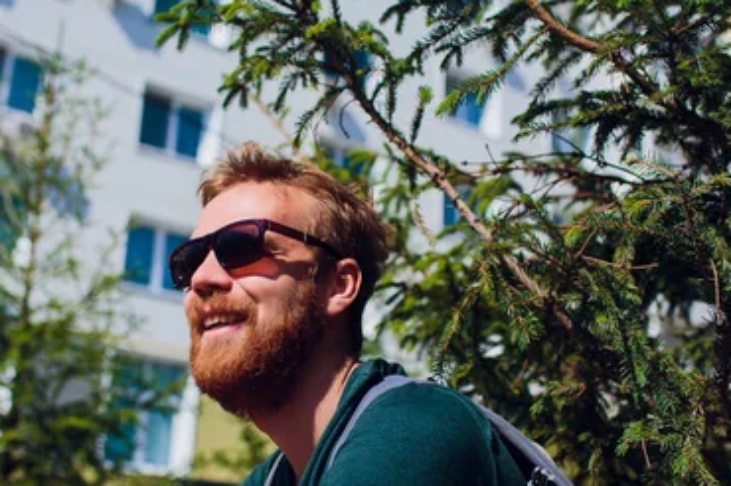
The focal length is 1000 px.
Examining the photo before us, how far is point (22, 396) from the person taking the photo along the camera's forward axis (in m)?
8.13

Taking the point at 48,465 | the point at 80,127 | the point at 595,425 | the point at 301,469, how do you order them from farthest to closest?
the point at 80,127 > the point at 48,465 > the point at 595,425 > the point at 301,469

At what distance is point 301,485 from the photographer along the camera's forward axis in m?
2.01

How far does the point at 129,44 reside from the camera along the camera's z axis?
19.5m

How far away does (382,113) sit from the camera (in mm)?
3157

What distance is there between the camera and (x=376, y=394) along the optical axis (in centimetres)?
199

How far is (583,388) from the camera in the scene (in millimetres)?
2701

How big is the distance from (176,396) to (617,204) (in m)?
7.53

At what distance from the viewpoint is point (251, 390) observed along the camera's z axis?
2.27 m

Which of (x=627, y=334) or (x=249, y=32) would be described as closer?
(x=627, y=334)

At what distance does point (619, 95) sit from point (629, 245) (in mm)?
486

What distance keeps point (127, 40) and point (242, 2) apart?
56.9 ft

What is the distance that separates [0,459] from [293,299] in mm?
6460

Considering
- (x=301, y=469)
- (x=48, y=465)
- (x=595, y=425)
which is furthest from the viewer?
(x=48, y=465)

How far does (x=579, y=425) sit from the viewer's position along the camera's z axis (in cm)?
286

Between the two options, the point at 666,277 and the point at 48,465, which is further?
the point at 48,465

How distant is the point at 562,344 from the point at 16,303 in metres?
6.97

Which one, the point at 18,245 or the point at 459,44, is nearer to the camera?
the point at 459,44

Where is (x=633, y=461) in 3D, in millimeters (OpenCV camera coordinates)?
(747, 610, 2840)

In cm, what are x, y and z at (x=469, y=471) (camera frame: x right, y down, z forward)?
(18, 41, 180)

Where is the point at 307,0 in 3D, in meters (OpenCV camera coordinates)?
(-0.18, -0.75, 3.10)

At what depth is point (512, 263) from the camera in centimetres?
270

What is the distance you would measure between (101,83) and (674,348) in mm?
17208
